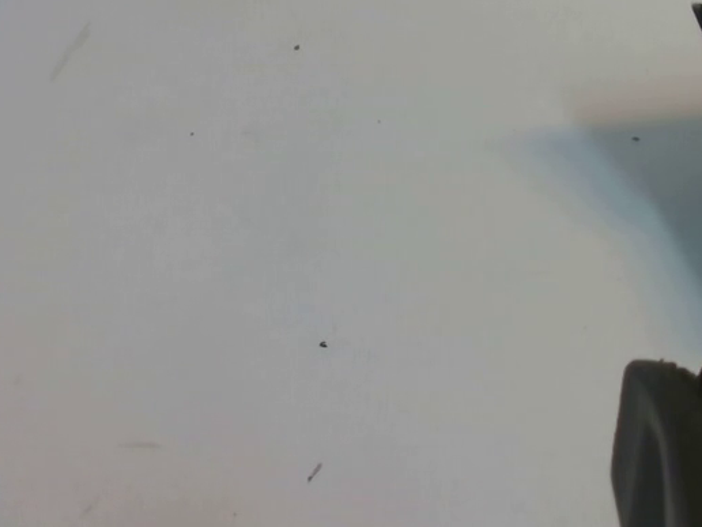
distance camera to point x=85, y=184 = 413 mm
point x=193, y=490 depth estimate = 281 mm
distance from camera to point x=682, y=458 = 82 mm
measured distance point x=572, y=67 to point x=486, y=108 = 52 mm
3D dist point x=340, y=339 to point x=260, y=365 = 32 mm
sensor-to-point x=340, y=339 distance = 316 mm
